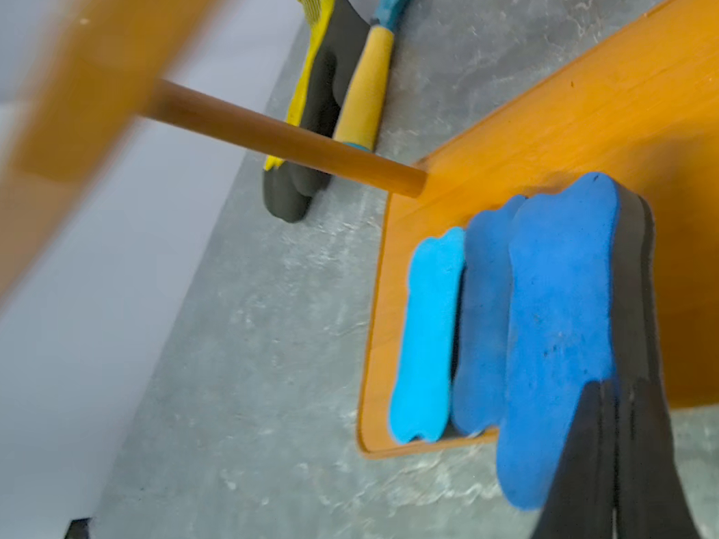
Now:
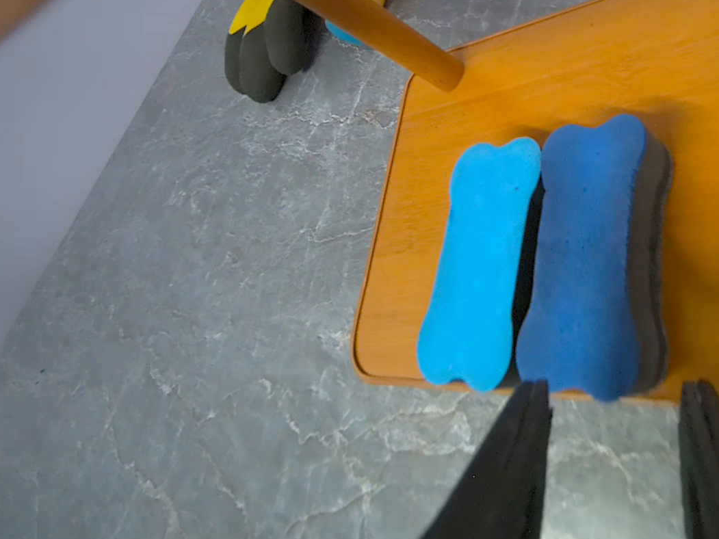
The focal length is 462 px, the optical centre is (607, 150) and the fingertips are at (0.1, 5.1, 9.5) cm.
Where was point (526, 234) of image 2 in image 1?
[456, 306]
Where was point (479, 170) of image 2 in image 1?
[426, 260]
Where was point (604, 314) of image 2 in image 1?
[505, 357]
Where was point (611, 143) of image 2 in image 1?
[507, 220]
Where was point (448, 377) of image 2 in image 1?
[411, 435]
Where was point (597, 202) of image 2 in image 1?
[499, 269]
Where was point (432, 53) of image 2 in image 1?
[396, 170]
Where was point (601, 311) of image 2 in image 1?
[504, 355]
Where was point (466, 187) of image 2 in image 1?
[418, 276]
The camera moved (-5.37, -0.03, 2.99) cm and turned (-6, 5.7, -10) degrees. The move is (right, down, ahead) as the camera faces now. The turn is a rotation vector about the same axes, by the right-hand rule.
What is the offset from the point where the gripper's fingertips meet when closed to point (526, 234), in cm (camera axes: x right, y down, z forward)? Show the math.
In image 1: (456, 306)
Lens distortion: small
Corrected for the turn = (456, 306) rotated by (6, -5.7, 10) degrees = (387, 227)
Parallax in x = 387 - 526 = -139 px
Pixels from centre = 387 - 607 = -220 px
Depth = (focal length × move right - pixels from centre × move ahead) / parallax = (462 × (-5.37) - (-220) × 2.99) / (-139) = (-2480.94 - (-657.8)) / (-139) = -1823.14 / (-139) = 13.1 cm
Right of the camera ≈ -2.3 cm
Down from the camera ≈ 2.2 cm
Offset = (right, down, depth) - fingertips = (-2.3, 2.2, 13.1) - (0.1, 5.1, 9.5) = (-2.4, -2.9, 3.6) cm
Between the fingers? no
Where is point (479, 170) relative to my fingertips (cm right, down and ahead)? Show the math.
In image 1: (426, 260)
Lens distortion: small
Corrected for the turn = (426, 260) rotated by (6, -5.7, 10) degrees = (361, 176)
Parallax in x = 361 - 479 = -118 px
Pixels from centre = 361 - 607 = -246 px
Depth = (focal length × move right - pixels from centre × move ahead) / parallax = (462 × (-5.37) - (-246) × 2.99) / (-118) = (-2480.94 - (-735.54)) / (-118) = -1745.4 / (-118) = 14.8 cm
Right of the camera = (x - centre x) × depth / focal length = (479 - 607) × 14.8 / 462 = -4.1 cm
Down from the camera = (y - centre y) × depth / focal length = (170 - 150) × 14.8 / 462 = 0.6 cm
Offset = (right, down, depth) - fingertips = (-4.1, 0.6, 14.8) - (0.1, 5.1, 9.5) = (-4.2, -4.5, 5.3) cm
Between the fingers? no
